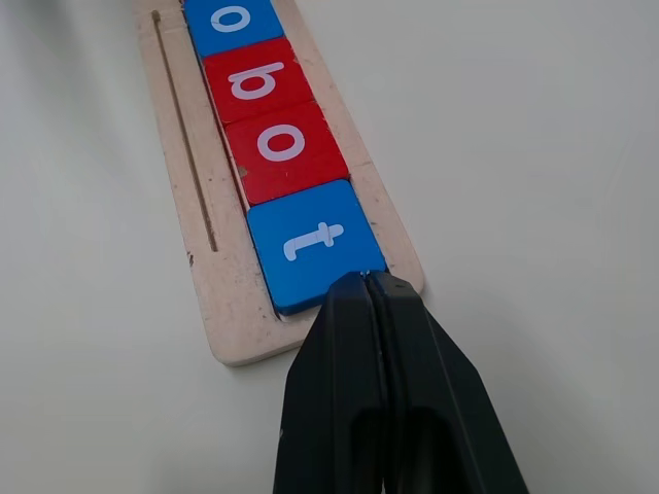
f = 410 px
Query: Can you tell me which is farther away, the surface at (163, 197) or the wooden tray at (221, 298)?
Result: surface at (163, 197)
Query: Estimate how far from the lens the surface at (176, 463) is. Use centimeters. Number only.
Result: 9.7
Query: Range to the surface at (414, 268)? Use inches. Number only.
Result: 4.4
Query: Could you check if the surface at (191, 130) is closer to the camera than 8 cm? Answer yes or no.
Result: No
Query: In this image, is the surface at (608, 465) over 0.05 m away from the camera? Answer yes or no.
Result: Yes
